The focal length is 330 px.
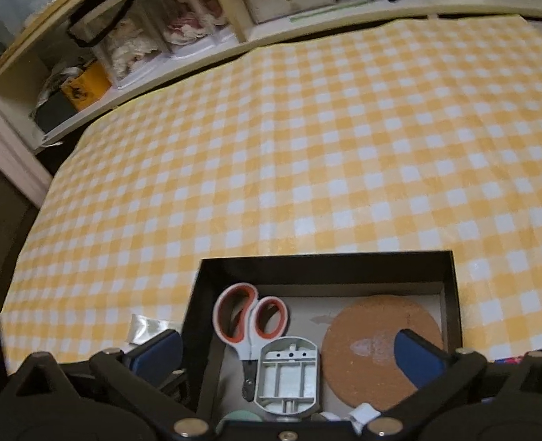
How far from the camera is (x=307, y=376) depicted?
0.229 m

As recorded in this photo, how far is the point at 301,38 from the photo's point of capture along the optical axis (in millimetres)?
553

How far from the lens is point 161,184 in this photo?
0.438 m

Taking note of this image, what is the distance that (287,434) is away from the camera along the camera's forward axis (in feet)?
0.170

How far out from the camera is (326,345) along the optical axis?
0.249m

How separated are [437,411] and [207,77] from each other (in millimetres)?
612

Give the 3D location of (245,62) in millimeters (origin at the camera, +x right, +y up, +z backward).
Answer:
(-47, 278, -534)

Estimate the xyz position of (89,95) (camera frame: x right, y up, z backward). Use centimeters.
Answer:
(-46.5, 32.7, -71.1)

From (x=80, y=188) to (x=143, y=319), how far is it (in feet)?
1.078

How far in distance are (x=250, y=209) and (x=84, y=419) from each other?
12.57 inches

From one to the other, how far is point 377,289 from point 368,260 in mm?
41

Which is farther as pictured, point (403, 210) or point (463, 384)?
point (403, 210)

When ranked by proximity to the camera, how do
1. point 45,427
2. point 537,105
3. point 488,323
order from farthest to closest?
point 537,105, point 488,323, point 45,427

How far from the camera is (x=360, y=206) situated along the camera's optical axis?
0.321m

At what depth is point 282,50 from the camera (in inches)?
20.37

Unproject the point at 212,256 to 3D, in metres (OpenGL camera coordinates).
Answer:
(-0.063, -0.037, -0.348)

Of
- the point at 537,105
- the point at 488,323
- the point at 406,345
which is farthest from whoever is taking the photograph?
the point at 537,105

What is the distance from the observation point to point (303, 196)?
0.351 meters

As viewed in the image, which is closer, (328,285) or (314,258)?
(314,258)

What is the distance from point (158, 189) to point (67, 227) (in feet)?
0.631

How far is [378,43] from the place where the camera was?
455 millimetres

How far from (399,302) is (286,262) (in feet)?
0.320
